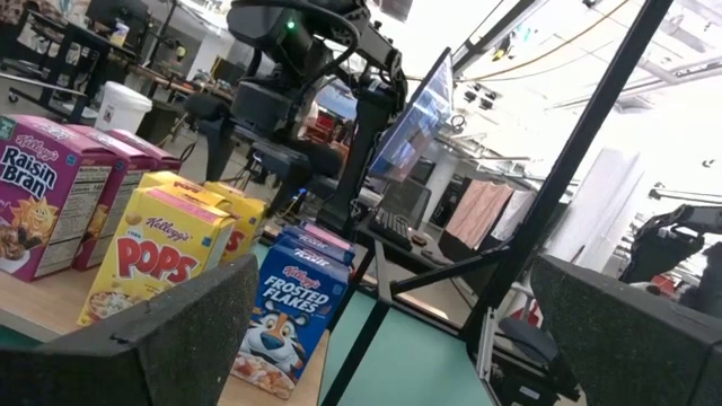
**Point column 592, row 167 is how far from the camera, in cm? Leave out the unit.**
341.5

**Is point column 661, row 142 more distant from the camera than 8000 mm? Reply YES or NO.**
NO

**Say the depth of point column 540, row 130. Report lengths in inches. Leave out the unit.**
153.3

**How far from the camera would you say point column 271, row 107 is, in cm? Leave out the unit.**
37.3

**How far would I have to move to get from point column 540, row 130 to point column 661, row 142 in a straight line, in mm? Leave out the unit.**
1048

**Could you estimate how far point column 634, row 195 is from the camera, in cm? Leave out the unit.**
327.4

